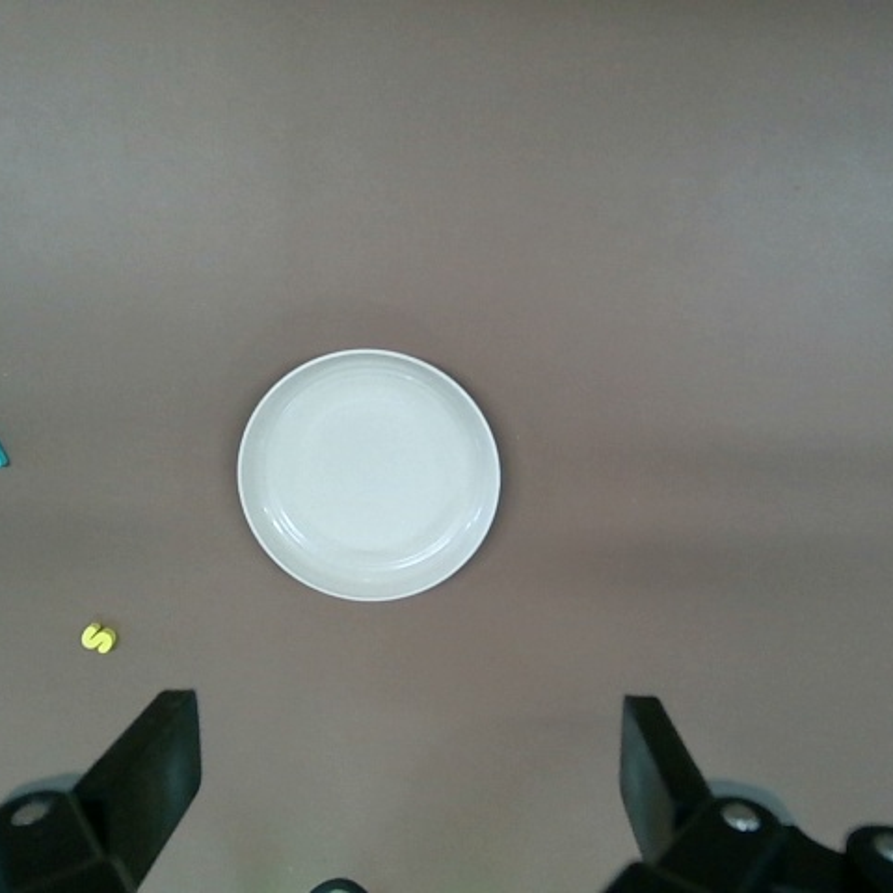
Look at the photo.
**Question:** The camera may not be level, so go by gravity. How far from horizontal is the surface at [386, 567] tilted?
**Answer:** 22°

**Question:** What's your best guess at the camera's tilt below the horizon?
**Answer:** 77°

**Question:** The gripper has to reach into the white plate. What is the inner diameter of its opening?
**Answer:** 7 inches

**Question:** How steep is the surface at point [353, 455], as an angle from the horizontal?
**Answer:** 1°

